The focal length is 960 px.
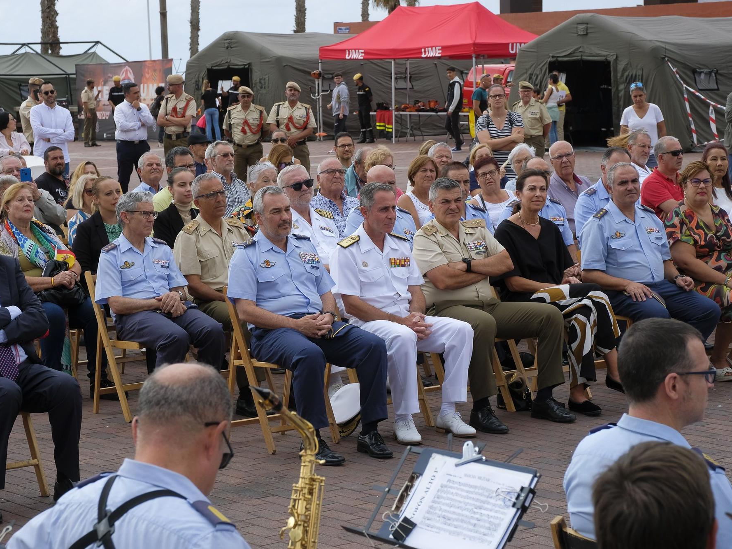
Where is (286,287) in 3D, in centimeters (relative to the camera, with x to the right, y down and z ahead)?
(-50, 8, 603)

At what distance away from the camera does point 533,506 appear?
481 cm

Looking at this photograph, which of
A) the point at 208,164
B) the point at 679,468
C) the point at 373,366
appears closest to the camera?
the point at 679,468

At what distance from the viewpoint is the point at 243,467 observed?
18.0 feet

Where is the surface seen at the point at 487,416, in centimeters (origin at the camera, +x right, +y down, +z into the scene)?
(78, 91, 622)

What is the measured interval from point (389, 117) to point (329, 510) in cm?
2427

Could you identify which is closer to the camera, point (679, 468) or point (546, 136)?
point (679, 468)

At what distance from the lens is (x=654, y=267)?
7.20 metres

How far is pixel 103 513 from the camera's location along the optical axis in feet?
7.04

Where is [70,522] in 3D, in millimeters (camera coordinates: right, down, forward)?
(-675, 565, 2183)

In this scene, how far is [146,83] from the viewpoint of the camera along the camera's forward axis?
33.9m

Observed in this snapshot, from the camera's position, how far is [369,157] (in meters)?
9.02

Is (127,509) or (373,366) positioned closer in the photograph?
(127,509)

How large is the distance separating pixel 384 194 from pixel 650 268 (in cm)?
229

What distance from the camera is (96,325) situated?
6.99 meters

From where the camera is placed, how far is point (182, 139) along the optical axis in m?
14.7

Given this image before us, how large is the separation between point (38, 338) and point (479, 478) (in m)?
3.00

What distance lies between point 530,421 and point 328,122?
25351 mm

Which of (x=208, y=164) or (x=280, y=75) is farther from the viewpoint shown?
(x=280, y=75)

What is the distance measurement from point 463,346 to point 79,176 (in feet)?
13.7

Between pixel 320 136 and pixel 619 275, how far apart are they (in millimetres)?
23950

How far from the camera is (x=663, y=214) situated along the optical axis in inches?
328

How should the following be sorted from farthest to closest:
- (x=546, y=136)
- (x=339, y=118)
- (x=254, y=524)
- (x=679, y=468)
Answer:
1. (x=339, y=118)
2. (x=546, y=136)
3. (x=254, y=524)
4. (x=679, y=468)
